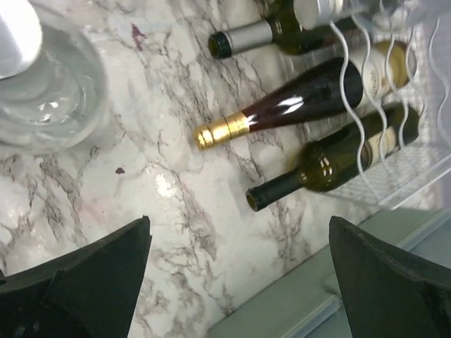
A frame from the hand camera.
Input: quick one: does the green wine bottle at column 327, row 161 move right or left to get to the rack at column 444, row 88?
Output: Right
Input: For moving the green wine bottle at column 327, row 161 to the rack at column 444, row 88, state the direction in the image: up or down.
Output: Up
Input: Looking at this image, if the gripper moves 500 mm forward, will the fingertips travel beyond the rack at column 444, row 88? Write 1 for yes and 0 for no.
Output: 1
